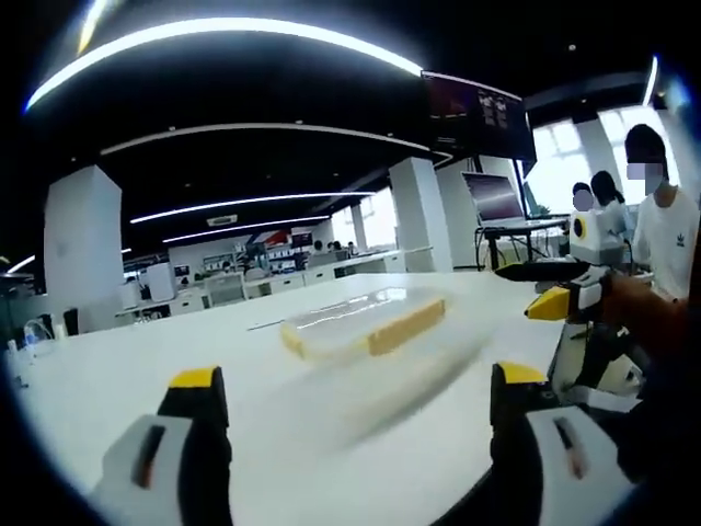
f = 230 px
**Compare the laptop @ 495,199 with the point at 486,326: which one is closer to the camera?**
point at 486,326

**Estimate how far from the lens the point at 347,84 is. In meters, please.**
2.14

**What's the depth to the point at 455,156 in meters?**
4.48

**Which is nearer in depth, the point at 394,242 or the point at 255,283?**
point at 255,283

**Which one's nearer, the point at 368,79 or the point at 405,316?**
point at 405,316

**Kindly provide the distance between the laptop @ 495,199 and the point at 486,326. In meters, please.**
0.74

